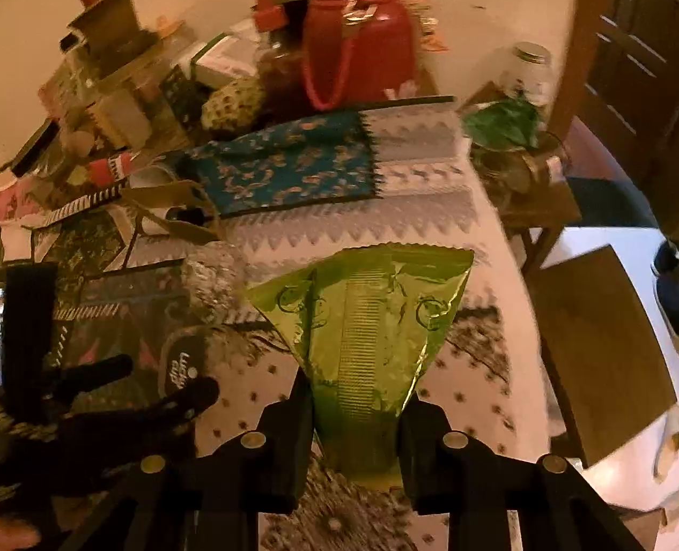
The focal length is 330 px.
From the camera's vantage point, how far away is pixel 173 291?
0.868 feet

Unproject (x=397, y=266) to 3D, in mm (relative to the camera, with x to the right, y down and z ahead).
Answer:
(17, -3, 96)

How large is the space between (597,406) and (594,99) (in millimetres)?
1485

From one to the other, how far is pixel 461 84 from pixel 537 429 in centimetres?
62.7

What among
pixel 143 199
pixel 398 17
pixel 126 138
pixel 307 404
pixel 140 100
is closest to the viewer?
pixel 307 404

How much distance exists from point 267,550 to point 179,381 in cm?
13.9

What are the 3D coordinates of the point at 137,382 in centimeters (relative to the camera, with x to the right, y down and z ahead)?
(-17.0, 8.7, 22.8)

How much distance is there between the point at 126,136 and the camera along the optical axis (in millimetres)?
327

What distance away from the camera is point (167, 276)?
27.4 centimetres

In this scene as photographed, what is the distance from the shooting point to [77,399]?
9.22 inches

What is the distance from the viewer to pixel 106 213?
33.7 cm

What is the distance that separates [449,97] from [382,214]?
4.60 inches

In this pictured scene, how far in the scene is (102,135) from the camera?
0.352m

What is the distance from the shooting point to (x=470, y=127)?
1.609 feet

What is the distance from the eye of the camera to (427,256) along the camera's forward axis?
3.81 inches

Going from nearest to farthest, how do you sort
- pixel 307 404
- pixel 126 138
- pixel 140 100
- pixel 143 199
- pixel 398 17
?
pixel 307 404
pixel 398 17
pixel 143 199
pixel 140 100
pixel 126 138

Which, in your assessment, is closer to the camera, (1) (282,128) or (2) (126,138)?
(1) (282,128)

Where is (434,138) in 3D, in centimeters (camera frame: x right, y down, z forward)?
(8.4, -12.5, 27.2)

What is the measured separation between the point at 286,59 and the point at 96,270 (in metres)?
0.305

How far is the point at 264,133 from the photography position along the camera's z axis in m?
0.290

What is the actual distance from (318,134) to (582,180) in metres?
1.304

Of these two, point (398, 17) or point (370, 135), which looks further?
point (370, 135)

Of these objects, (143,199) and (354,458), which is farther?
(143,199)
